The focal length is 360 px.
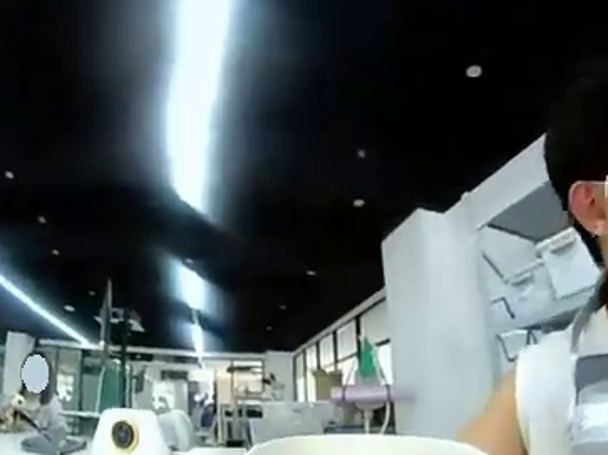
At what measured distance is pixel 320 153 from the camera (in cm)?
271.2

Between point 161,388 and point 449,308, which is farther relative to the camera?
point 161,388

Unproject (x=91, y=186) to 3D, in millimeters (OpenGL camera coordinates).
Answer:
(-1892, 464, -2753)

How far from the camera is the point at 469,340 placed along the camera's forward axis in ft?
7.717

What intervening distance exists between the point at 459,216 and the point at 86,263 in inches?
162.76

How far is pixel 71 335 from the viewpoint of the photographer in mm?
4622

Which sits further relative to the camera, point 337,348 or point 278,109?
point 337,348

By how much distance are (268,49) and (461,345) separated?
2.469 m

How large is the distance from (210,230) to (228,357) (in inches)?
120.10

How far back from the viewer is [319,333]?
6229 millimetres

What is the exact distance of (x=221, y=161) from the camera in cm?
274.0

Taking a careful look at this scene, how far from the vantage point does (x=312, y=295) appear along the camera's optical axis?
16.203 ft

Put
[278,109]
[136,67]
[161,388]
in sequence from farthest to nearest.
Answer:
[161,388], [278,109], [136,67]

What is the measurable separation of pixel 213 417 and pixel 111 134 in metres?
4.456

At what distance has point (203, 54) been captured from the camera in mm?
1695

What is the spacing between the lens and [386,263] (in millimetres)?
3627

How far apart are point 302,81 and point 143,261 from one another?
2.846 m

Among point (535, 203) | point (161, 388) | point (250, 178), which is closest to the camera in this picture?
point (535, 203)

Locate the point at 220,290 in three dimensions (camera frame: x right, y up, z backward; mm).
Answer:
(-1135, -793, -4645)

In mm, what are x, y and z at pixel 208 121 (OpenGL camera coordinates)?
(-682, 760, -2374)

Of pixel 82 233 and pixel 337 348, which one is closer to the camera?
pixel 82 233

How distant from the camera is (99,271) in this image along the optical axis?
3.988 metres

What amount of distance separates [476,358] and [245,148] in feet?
7.630
